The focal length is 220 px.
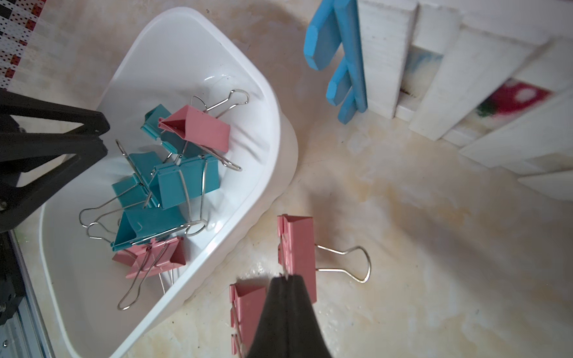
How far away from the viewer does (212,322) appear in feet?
0.665

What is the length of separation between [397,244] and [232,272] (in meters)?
0.137

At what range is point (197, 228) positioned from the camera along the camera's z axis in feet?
0.701

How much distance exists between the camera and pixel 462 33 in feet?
0.214

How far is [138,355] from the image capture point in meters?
0.235

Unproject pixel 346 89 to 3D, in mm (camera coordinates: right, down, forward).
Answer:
(35, -49, 125)

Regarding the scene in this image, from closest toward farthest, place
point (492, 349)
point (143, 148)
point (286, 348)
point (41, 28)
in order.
point (286, 348)
point (492, 349)
point (143, 148)
point (41, 28)

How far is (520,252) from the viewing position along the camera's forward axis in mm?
127

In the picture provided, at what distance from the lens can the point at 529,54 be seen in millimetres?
60

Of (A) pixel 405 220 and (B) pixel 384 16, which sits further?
(A) pixel 405 220

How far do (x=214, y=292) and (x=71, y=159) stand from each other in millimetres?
149

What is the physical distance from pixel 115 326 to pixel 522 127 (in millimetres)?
300

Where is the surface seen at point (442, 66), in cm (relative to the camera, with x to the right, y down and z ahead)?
(5.9, -4.0, 8.2)

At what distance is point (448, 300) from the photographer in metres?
0.138

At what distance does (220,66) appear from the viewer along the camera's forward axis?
204mm

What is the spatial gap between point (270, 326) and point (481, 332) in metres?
0.140

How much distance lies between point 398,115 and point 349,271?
10.9cm

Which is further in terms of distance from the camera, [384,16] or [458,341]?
[458,341]

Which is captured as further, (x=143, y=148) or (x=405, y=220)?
(x=143, y=148)

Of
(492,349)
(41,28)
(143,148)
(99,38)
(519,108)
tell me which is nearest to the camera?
(519,108)

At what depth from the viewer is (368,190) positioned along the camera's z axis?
6.29 inches

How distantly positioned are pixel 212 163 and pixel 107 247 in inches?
6.14

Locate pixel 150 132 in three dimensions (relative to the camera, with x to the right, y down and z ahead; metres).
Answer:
(-0.111, -0.035, 0.174)
